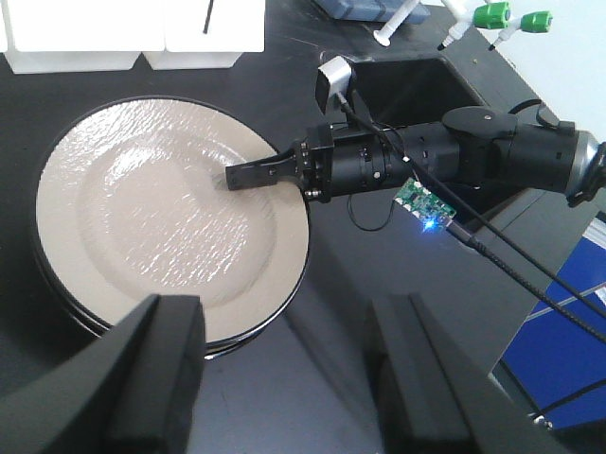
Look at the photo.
Could you estimate how much farther pixel (502,50) is from the camera than pixel (340,24)? [inches]
Approx. 15.7in.
Give the depth of pixel (286,368) relative to the camera. [inches]
Approx. 17.7in.
Estimate the distance between the camera and pixel (433,421). [inches]
Approx. 3.0in.
I'd like to know the distance between pixel (502,50) and pixel (286,368). [inches]
Approx. 48.2in.
